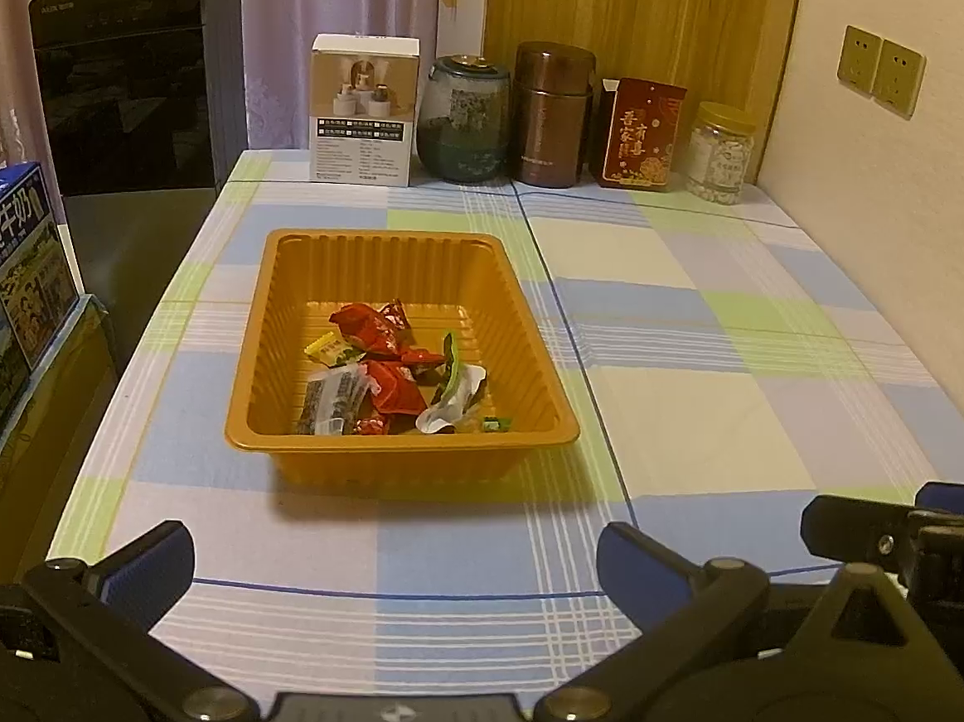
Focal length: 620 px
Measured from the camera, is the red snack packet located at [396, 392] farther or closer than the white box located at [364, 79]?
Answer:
Closer.
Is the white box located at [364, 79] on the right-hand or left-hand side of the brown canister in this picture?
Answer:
Left.
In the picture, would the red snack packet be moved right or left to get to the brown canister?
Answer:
Right.
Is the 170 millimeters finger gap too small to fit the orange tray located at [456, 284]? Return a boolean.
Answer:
True
